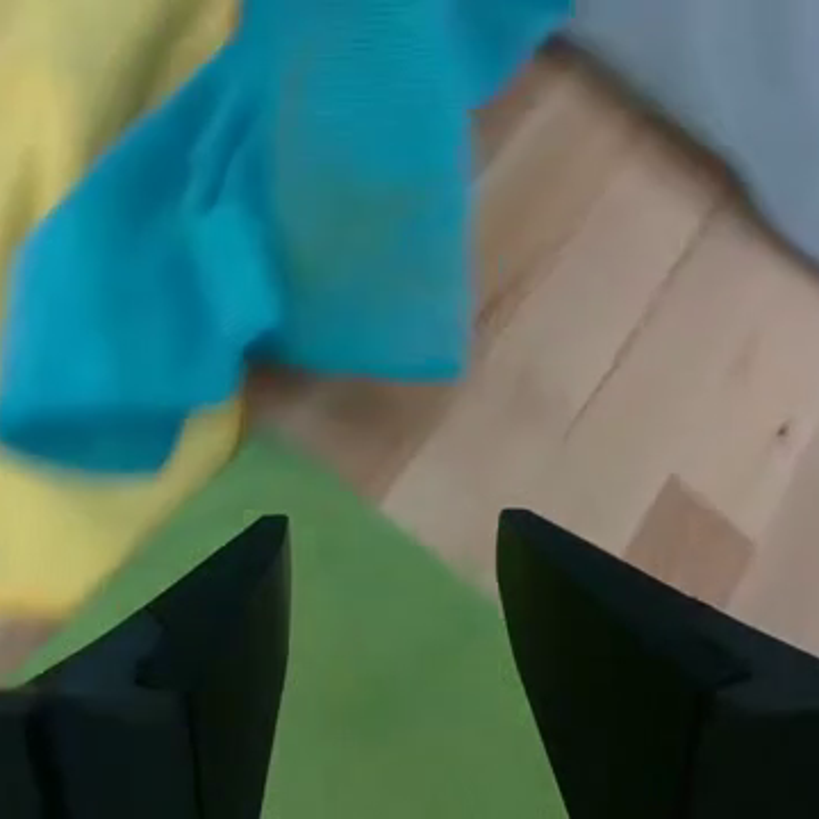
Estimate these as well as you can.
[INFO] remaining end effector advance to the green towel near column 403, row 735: 99 millimeters
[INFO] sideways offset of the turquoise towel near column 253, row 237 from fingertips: 32 millimeters to the left
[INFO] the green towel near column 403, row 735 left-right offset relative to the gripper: 17 millimeters to the right
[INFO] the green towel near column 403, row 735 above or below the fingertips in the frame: below
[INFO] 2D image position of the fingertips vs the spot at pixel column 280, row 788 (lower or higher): higher
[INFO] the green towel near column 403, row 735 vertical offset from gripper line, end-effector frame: 129 millimeters down
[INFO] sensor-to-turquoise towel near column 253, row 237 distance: 225 millimeters
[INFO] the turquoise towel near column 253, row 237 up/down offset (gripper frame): 30 millimeters up
